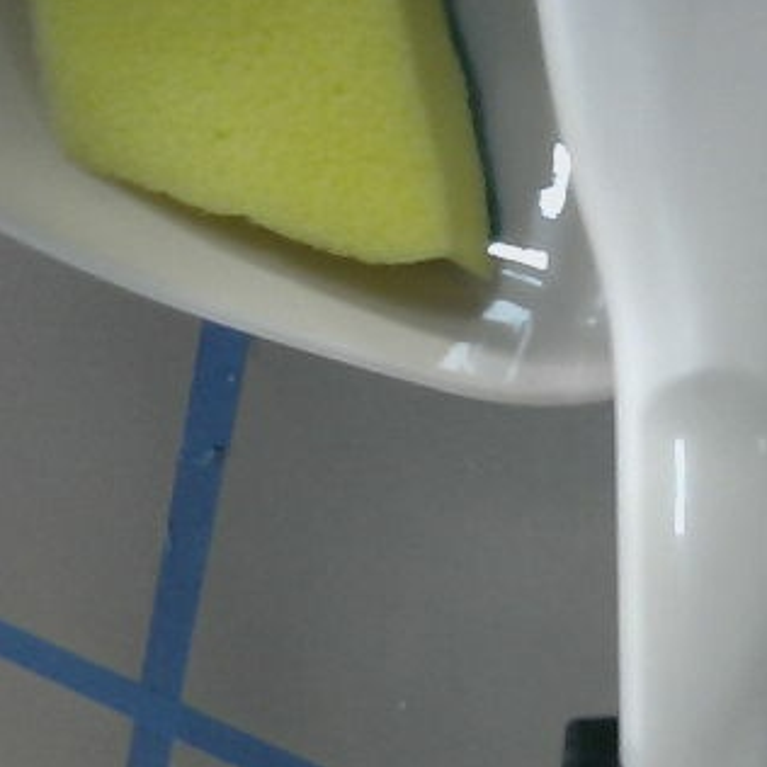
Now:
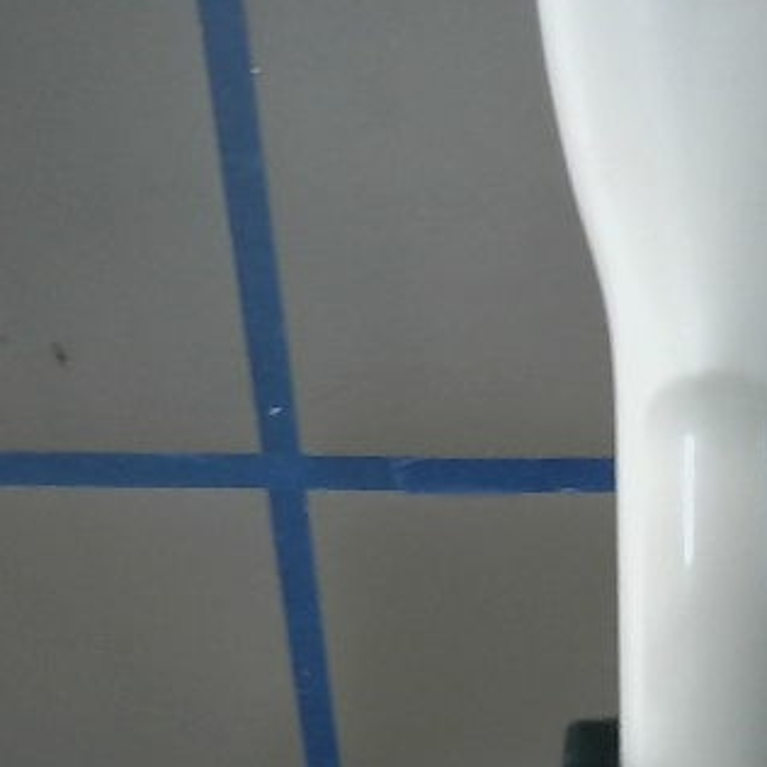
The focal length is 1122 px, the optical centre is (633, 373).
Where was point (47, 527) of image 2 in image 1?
out of view
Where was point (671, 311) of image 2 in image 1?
moved
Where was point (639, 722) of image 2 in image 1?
moved
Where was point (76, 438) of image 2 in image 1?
out of view
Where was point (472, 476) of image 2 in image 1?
out of view
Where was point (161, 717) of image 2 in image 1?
out of view
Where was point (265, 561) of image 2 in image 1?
out of view
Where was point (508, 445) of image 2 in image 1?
out of view
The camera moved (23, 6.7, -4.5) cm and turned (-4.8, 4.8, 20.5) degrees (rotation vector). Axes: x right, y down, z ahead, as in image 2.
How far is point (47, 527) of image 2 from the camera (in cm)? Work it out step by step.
In image 1: out of view, so can't triangulate
Depth ≈ 28.9 cm
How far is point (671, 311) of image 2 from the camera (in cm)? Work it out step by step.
In image 1: it moved, so can't triangulate
Depth ≈ 12.8 cm
